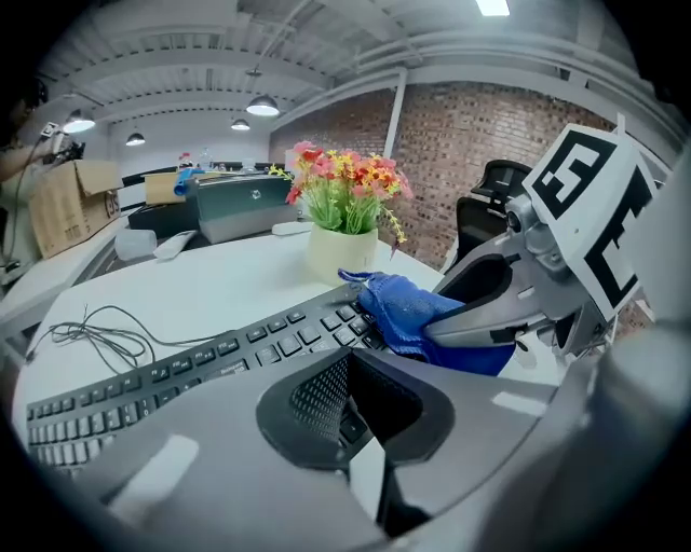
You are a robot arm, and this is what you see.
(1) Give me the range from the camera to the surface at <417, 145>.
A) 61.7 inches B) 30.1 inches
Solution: A)
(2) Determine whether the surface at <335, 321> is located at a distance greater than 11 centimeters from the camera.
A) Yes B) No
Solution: A)
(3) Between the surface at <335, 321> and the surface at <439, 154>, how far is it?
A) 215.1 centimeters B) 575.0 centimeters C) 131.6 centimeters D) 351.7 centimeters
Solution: A)
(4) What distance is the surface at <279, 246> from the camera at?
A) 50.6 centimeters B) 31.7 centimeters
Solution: B)
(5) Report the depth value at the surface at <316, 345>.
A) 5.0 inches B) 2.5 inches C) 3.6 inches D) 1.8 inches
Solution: A)
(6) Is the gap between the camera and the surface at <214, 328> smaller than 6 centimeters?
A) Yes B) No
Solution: B)
